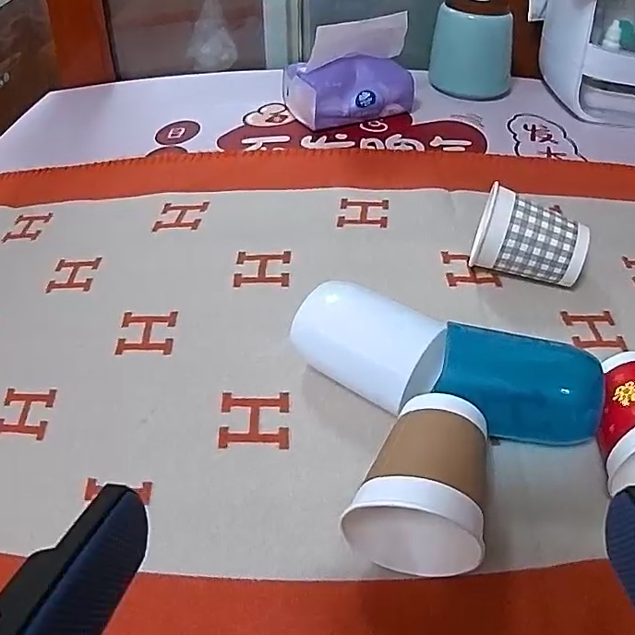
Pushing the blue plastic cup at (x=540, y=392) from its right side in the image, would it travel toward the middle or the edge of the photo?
the middle
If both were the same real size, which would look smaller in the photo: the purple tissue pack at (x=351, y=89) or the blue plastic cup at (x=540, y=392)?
the purple tissue pack
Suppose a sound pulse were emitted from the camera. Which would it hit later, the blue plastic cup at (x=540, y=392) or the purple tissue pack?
the purple tissue pack
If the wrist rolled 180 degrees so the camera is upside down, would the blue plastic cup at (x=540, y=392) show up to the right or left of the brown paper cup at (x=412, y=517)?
left
